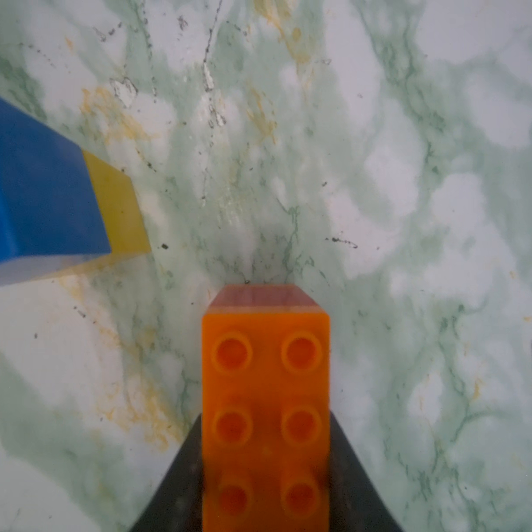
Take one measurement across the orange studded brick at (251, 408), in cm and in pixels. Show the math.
Actual span: about 3.0 cm
Edges: (202, 408), (328, 408)
Span in pixels = 328 - 202 = 126 px
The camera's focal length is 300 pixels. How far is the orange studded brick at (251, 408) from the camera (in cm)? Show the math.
Depth = focal length * actual span / span in pixels = 300 * 3.0 / 126 = 7.1 cm
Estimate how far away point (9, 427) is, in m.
0.126
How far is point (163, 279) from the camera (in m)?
0.129
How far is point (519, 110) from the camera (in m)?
0.137
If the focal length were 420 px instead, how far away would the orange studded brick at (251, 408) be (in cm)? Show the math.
Depth = focal length * actual span / span in pixels = 420 * 3.0 / 126 = 10.0 cm
